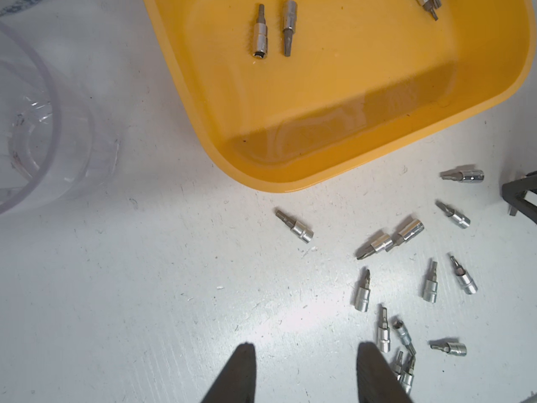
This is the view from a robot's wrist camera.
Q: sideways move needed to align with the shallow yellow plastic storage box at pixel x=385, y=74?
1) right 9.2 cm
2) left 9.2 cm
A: 1)
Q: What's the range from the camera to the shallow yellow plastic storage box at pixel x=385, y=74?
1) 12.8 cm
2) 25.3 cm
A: 2)
